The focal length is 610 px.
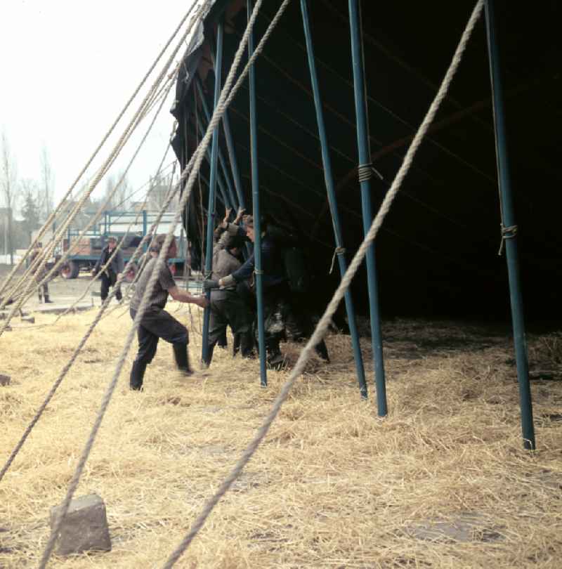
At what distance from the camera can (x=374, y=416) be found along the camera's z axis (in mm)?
4262

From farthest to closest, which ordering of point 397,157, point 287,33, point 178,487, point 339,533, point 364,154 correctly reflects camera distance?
1. point 397,157
2. point 287,33
3. point 364,154
4. point 178,487
5. point 339,533

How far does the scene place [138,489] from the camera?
3.20 m

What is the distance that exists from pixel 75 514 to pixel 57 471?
923 millimetres

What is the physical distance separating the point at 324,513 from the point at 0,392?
150 inches

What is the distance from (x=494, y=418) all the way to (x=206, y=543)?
2.36m

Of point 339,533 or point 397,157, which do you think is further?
point 397,157

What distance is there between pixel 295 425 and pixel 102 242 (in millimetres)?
21804

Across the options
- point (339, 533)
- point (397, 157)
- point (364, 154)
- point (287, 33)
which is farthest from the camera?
point (397, 157)

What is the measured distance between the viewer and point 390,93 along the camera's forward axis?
6148 millimetres

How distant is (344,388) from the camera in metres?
5.24

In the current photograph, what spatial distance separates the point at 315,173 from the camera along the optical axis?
8.06 metres

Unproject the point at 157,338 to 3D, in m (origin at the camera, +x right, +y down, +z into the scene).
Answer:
(-1.14, 0.50, 5.61)

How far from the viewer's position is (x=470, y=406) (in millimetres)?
4441

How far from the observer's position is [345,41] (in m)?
5.62

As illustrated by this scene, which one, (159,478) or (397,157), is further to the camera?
(397,157)

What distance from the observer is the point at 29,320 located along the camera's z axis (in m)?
10.6

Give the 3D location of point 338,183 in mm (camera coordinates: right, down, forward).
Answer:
(752, -1324, 7996)

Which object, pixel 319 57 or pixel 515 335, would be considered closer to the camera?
pixel 515 335

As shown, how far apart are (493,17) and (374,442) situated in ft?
8.45

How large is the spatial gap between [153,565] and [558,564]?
60.4 inches

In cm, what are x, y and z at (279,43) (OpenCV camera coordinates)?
(-2, -232, 584)

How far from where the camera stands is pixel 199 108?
283 inches
